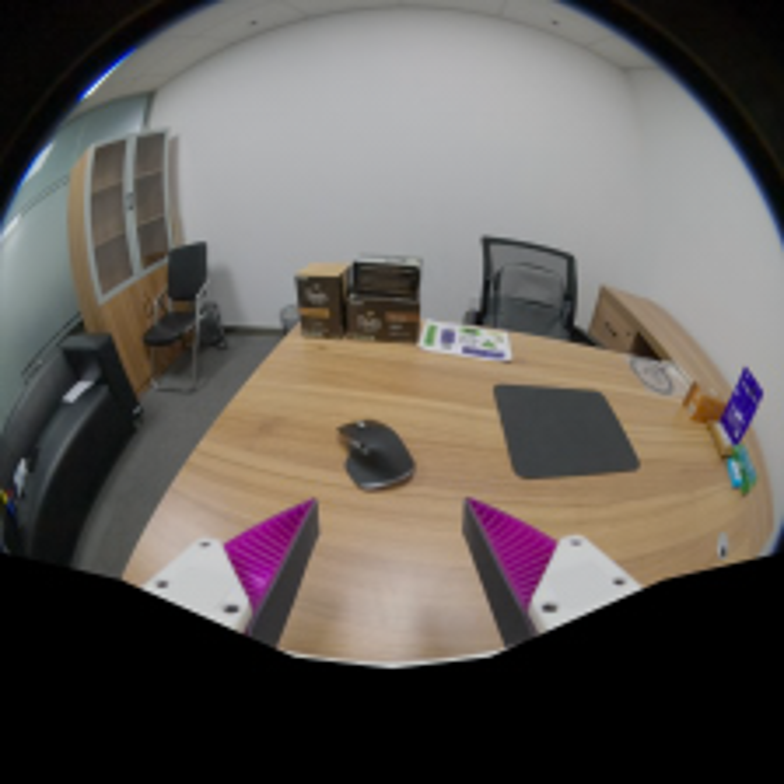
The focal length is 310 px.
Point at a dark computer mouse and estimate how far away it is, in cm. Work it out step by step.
Location: (379, 460)
Endpoints: (365, 421), (386, 485)
Size in pixels = √((386 - 365)² + (485 - 421)²) = 67 px
True size ≈ 8.6 cm
Depth = focal length × true size / size in pixels = 310 × 8.6 / 67 = 39.8 cm
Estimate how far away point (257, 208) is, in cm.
158.8
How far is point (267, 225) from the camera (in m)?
1.665
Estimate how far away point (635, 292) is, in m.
1.468
